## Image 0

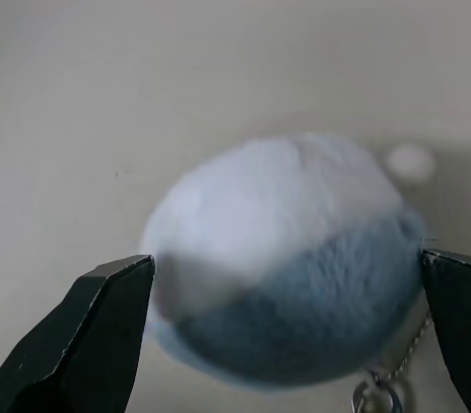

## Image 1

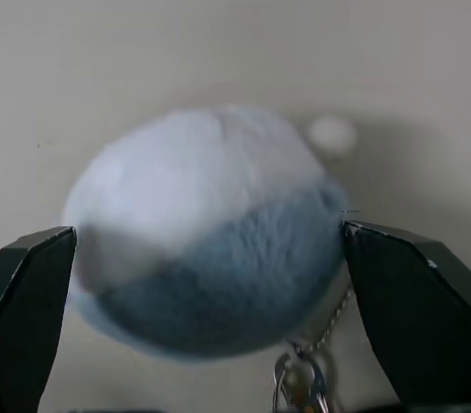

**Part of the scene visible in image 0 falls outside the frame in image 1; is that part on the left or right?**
left

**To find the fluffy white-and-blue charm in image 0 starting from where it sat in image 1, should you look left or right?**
right

